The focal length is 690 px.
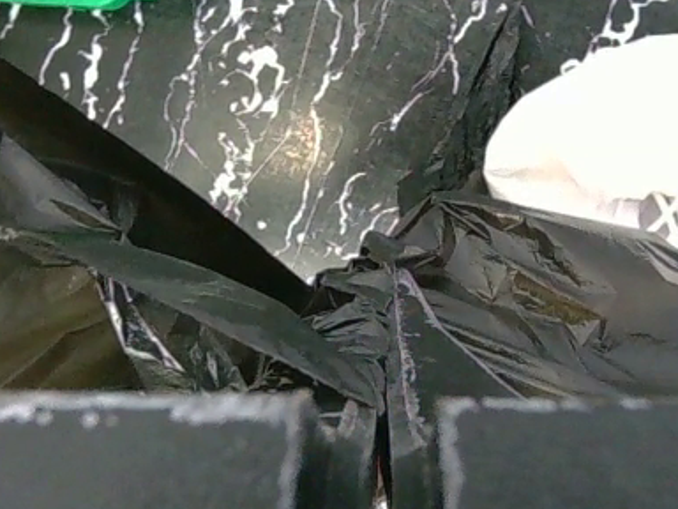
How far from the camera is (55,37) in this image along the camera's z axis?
0.463 metres

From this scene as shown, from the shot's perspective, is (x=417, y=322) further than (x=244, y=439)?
Yes

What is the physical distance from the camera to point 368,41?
40.0cm

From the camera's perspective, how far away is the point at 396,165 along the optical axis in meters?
0.408

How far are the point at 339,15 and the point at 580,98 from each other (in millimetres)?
181

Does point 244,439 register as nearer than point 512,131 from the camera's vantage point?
Yes

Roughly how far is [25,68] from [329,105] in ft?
0.713

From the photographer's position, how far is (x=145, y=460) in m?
0.035

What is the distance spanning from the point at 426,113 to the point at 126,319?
312mm

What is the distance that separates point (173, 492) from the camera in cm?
3.6

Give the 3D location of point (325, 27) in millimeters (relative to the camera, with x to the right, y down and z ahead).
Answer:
(-8, -136, 406)

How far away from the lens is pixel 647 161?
0.918 ft

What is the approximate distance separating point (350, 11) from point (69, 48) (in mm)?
194

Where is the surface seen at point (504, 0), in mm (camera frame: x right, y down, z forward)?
(93, -142, 372)

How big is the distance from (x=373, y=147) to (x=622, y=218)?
0.164 metres

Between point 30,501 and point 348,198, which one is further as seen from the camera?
point 348,198

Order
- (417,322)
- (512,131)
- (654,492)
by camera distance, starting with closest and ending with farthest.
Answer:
1. (654,492)
2. (417,322)
3. (512,131)

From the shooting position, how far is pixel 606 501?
0.032 meters

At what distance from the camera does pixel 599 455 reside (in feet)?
0.108

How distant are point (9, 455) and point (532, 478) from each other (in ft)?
0.084

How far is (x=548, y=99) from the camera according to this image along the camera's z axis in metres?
0.277

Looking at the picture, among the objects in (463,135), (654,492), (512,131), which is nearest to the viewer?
(654,492)

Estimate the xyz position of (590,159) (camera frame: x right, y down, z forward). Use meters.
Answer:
(0.107, -0.040, 0.285)
